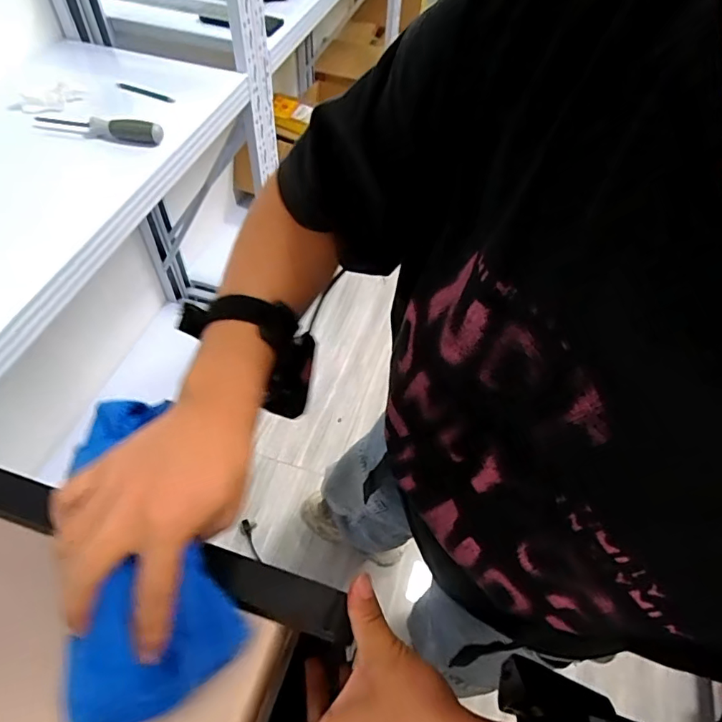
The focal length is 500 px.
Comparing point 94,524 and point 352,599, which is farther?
point 352,599

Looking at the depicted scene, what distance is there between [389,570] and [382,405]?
0.524 m

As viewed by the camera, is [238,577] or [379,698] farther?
[238,577]

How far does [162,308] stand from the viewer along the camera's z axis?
158.8cm

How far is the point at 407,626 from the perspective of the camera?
3.813 ft

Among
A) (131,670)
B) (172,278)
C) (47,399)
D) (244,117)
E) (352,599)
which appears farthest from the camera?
(172,278)

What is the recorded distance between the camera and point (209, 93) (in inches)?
43.75

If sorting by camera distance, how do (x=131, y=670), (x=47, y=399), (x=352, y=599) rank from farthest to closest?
(x=47, y=399), (x=352, y=599), (x=131, y=670)

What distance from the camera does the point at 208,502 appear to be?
11.43 inches

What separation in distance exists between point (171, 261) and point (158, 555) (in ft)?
4.583

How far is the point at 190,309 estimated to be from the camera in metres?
0.366

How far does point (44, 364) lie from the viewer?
52.54 inches

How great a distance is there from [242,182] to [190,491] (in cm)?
172.2

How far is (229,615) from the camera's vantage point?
30.9 cm

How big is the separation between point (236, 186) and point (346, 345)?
2.313 ft

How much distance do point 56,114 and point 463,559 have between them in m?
0.964

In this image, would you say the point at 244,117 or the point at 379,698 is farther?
the point at 244,117

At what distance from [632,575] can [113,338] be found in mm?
1516

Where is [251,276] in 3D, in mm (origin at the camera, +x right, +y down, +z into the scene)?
(-86, -66, 391)

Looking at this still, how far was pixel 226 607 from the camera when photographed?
308mm

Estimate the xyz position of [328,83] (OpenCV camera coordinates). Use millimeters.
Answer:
(-147, -1256, 2267)

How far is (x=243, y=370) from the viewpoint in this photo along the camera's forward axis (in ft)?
1.089

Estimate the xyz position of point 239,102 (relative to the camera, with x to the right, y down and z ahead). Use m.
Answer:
(-0.236, -0.504, 0.975)
